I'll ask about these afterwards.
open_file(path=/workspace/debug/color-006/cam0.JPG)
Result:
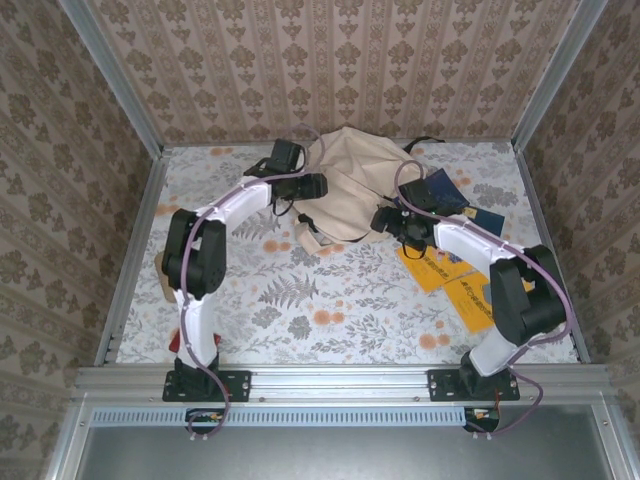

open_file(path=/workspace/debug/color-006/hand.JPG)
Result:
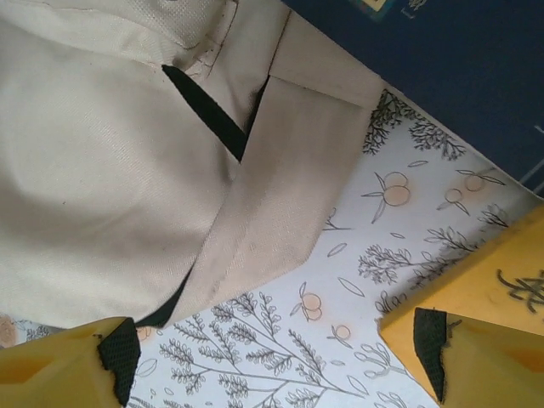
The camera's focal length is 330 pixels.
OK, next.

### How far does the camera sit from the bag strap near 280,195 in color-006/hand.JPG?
0.144 m

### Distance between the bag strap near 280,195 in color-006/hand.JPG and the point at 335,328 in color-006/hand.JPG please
0.071 m

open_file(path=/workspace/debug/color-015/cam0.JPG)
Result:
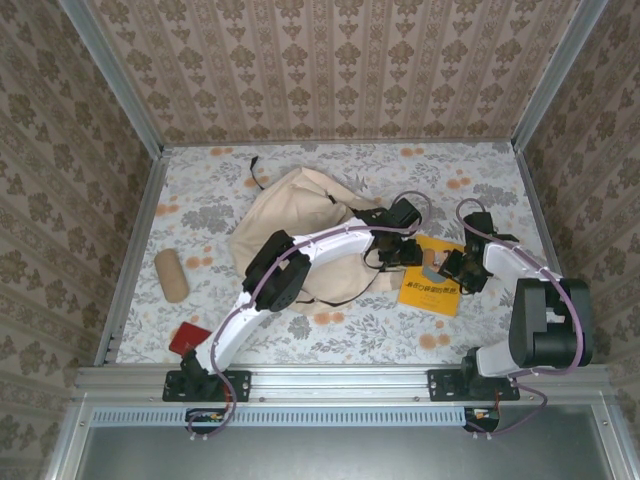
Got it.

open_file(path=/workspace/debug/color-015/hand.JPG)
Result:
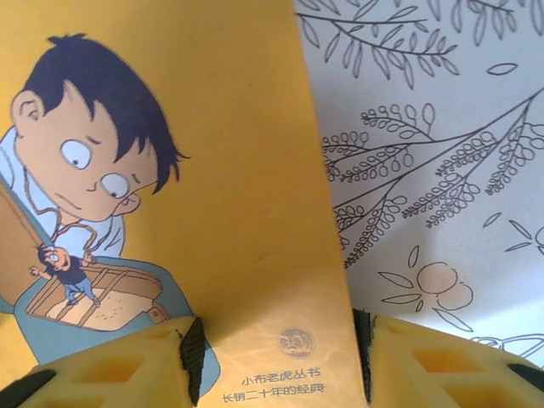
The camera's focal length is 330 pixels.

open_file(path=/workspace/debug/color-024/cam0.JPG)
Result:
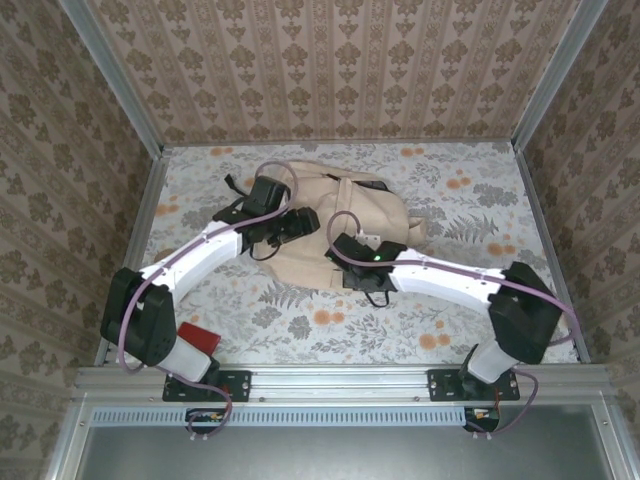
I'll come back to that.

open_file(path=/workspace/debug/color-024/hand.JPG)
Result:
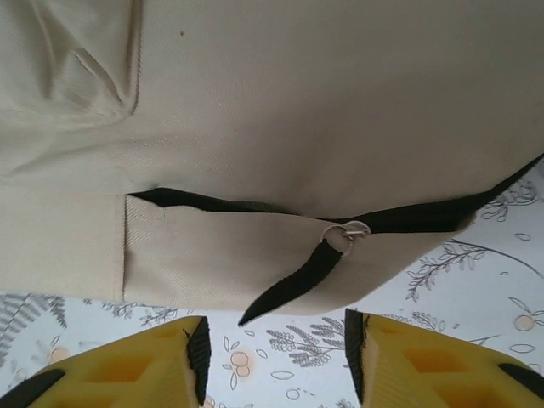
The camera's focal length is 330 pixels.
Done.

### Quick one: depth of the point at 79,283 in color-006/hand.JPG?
0.170 m

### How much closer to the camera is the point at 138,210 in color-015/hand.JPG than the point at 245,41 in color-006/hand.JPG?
0.057 m

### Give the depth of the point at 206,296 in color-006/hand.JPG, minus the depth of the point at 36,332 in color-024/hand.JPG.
-0.025 m

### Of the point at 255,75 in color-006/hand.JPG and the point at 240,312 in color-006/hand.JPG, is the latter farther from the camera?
Yes

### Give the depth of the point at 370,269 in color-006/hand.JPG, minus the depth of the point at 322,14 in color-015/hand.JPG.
0.078 m

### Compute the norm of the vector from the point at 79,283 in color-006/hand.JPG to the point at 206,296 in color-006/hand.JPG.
0.072 m

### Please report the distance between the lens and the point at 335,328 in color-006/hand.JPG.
0.161 m

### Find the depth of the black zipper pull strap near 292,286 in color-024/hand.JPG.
0.123 m

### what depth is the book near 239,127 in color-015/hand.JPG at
0.076 m

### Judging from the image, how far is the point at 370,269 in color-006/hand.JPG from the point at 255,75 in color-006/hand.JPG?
0.100 m

